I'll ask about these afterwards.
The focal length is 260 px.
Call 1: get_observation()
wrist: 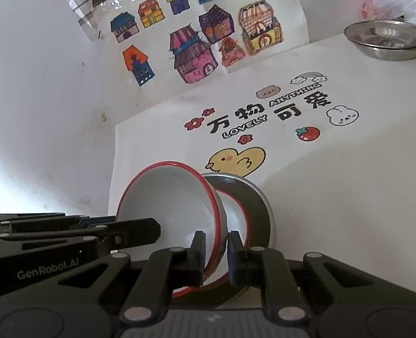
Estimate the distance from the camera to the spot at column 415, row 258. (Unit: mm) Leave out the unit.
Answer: 146
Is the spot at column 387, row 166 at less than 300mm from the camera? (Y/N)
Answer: Y
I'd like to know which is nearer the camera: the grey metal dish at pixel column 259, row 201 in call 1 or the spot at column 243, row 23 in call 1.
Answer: grey metal dish at pixel column 259, row 201 in call 1
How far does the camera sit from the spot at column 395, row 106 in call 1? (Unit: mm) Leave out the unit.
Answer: 262
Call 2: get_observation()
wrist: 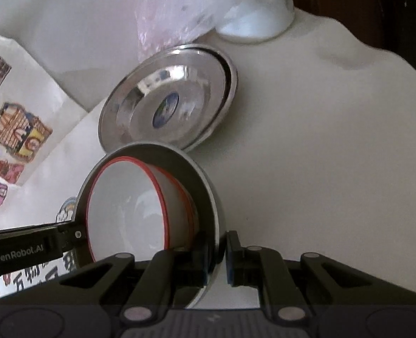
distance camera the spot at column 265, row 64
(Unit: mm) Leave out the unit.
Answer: 279
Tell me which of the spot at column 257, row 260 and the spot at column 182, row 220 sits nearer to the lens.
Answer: spot at column 257, row 260
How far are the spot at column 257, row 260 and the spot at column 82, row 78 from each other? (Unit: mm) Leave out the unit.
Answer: 358
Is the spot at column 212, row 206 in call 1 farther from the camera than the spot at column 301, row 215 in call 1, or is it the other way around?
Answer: spot at column 301, row 215 in call 1
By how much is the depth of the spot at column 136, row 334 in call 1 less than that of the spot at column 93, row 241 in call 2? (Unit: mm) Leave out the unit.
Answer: 115
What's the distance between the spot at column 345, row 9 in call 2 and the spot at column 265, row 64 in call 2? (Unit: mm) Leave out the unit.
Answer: 200
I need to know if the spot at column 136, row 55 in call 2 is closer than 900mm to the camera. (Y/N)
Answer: Y
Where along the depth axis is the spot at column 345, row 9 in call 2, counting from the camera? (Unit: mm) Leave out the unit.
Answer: 311
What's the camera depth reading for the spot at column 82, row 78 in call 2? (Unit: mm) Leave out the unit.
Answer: 337
